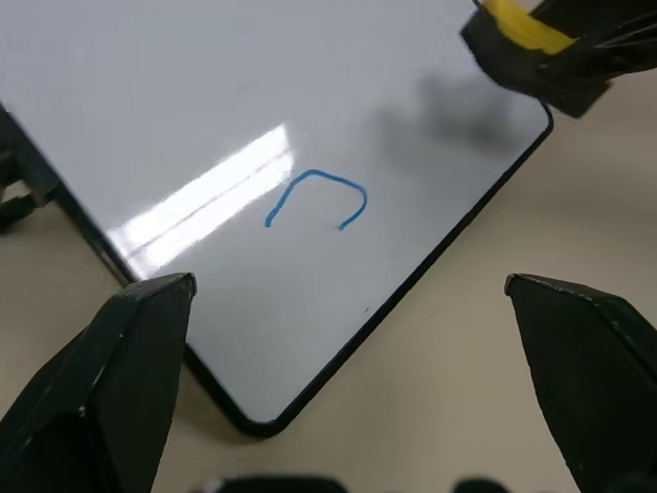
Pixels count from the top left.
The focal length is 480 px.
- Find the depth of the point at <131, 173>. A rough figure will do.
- About 162 millimeters.
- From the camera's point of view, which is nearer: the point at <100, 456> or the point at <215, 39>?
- Should be the point at <100, 456>.
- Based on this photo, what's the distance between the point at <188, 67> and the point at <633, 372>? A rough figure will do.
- Around 174 millimeters, point to point.
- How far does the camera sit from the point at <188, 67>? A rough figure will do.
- Depth: 183 millimeters.
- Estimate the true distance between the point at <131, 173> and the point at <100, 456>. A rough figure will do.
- It's about 121 millimeters.
